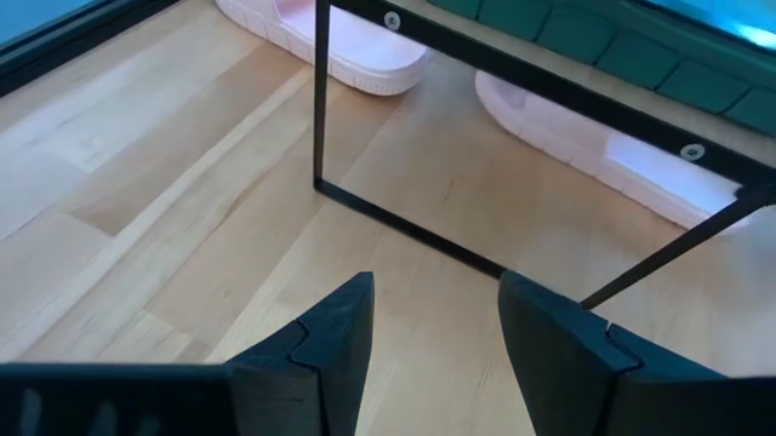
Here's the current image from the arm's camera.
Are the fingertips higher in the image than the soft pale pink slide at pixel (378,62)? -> no
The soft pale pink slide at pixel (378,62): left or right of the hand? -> left
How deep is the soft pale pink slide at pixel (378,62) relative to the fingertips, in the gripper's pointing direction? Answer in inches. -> 10.6 inches
